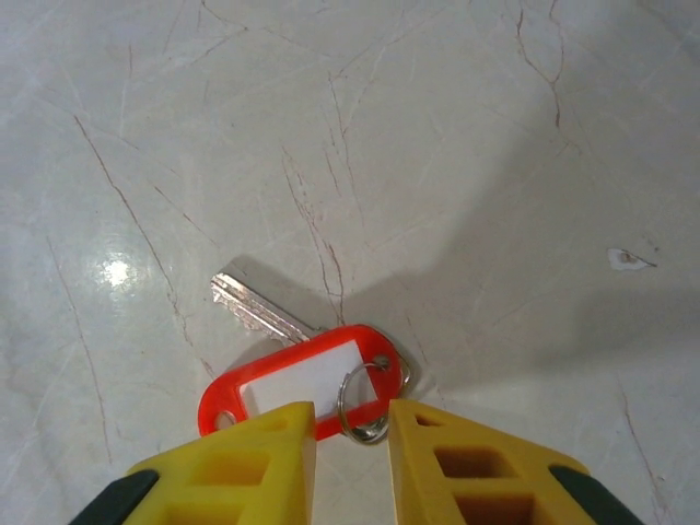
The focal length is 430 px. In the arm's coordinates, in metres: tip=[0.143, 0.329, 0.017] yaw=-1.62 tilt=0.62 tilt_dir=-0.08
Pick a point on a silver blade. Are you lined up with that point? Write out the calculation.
Silver blade: at (257, 310)
Spot straight below the gripper: (351, 420)
Gap right in the picture: about -0.022 m
Gap up in the picture: about 0.025 m
Picture right, in the arm's axes = (cos(yaw), sin(yaw)) = (cos(-1.62), sin(-1.62)) = (-0.049, -0.999)
Picture up, in the arm's axes = (-sin(yaw), cos(yaw)) = (0.999, -0.049)
Move = gap right * picture right + gap up * picture up = -0.022 * (-0.049, -0.999) + 0.025 * (0.999, -0.049) = (0.026, 0.021) m
Goal = tip + move = (0.143, 0.329) + (0.026, 0.021) = (0.169, 0.350) m
Distance to move = sqrt(0.026^2 + 0.021^2) = 0.033 m
Lined up (within 0.02 m)? 0.033 >= 0.02, so no
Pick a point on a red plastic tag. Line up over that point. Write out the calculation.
Red plastic tag: at (295, 377)
Spot straight below the gripper: (351, 420)
Gap right in the picture: about -0.012 m
Gap up in the picture: about 0.009 m
Picture right, in the arm's axes = (cos(yaw), sin(yaw)) = (cos(-1.62), sin(-1.62)) = (-0.049, -0.999)
Picture up, in the arm's axes = (-sin(yaw), cos(yaw)) = (0.999, -0.049)
Move = gap right * picture right + gap up * picture up = -0.012 * (-0.049, -0.999) + 0.009 * (0.999, -0.049) = (0.010, 0.012) m
Goal = tip + move = (0.143, 0.329) + (0.010, 0.012) = (0.153, 0.341) m
Distance to move = sqrt(0.010^2 + 0.012^2) = 0.016 m
Already lined up (within 0.02 m)? 0.016 < 0.02, so yes
